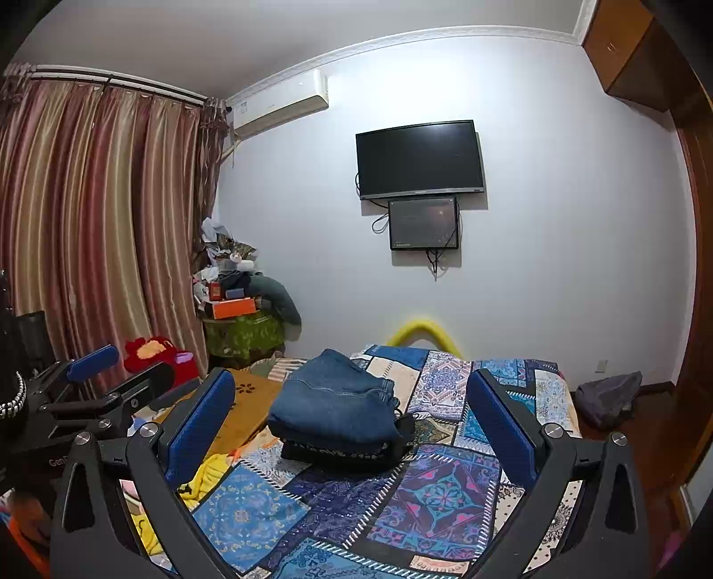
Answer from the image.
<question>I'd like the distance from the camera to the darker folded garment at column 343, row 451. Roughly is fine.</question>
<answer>Approximately 0.5 metres</answer>
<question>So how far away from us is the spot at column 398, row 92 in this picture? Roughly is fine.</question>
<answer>Approximately 1.4 metres</answer>
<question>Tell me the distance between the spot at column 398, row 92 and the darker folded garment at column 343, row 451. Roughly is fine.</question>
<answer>Approximately 1.9 metres</answer>
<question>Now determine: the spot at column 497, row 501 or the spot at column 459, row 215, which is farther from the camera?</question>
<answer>The spot at column 459, row 215</answer>
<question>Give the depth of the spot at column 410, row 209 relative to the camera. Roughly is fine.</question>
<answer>Approximately 1.4 metres</answer>
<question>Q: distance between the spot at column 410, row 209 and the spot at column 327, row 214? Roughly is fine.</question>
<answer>Approximately 0.6 metres</answer>
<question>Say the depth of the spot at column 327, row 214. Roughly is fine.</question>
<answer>Approximately 1.7 metres</answer>
